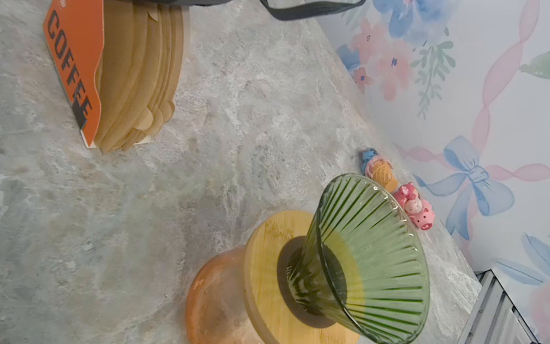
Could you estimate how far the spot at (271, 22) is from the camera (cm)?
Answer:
57.6 cm.
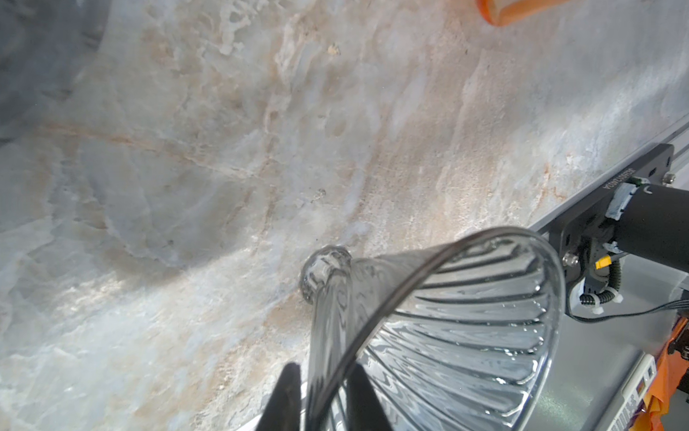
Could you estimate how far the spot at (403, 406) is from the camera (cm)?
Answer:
13.8 cm.
